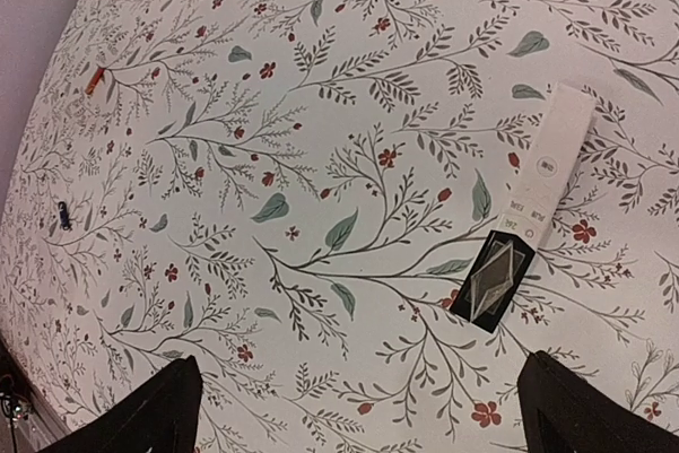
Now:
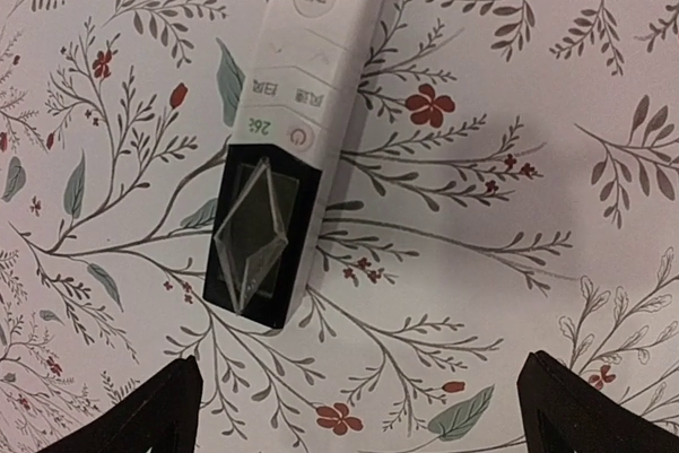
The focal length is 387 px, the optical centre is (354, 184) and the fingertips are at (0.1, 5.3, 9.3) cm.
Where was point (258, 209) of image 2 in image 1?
[501, 265]
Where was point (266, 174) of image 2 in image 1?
[510, 249]
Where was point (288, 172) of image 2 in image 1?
[521, 250]
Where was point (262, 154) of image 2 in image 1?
[510, 238]
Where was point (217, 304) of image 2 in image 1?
[458, 314]
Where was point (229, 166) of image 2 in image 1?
[489, 241]
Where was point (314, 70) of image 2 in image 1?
[542, 203]
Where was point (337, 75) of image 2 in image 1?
[552, 208]
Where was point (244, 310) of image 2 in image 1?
[476, 319]
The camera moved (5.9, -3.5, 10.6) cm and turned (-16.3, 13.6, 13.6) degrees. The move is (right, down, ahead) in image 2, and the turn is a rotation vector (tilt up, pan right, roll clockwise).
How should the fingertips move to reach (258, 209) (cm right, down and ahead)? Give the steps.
In image 1: (501, 265)
Lens distortion: too large to triangulate
Estimated depth ~ 10.5 cm
Right of the camera = (x - centre x) * depth / focal length = (258 - 354) * 10.5 / 387 = -2.6 cm
Down from the camera = (y - centre y) * depth / focal length = (209 - 184) * 10.5 / 387 = 0.7 cm
Offset = (right, down, depth) - fingertips = (-2.6, 0.7, 10.5) - (0.1, 5.3, 9.3) = (-2.7, -4.6, 1.2) cm
Between the fingers? no
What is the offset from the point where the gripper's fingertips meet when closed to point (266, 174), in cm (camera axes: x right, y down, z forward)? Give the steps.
In image 1: (510, 249)
Lens distortion: too large to triangulate
Estimated depth ~ 10.3 cm
Right of the camera = (x - centre x) * depth / focal length = (266 - 354) * 10.3 / 387 = -2.3 cm
Down from the camera = (y - centre y) * depth / focal length = (174 - 184) * 10.3 / 387 = -0.3 cm
Offset = (right, down, depth) - fingertips = (-2.3, -0.3, 10.3) - (0.1, 5.3, 9.3) = (-2.4, -5.6, 1.0) cm
Between the fingers? no
